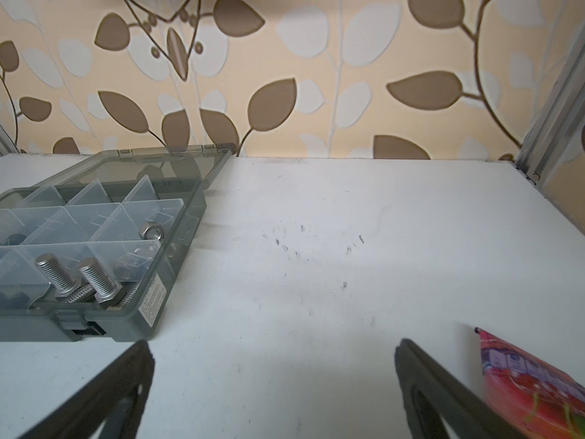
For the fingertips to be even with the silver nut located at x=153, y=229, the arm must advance 18.6cm.
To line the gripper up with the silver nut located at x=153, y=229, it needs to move 13.9cm to the left.
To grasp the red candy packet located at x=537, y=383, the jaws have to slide right.
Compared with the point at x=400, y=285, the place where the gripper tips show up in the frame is lower.
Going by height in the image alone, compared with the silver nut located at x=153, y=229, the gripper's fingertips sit lower.
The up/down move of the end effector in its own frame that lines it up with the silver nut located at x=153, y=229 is 5.2cm down.
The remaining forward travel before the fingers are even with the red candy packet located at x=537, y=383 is 1.8cm.
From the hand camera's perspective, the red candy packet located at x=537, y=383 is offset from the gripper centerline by 4.4cm down.
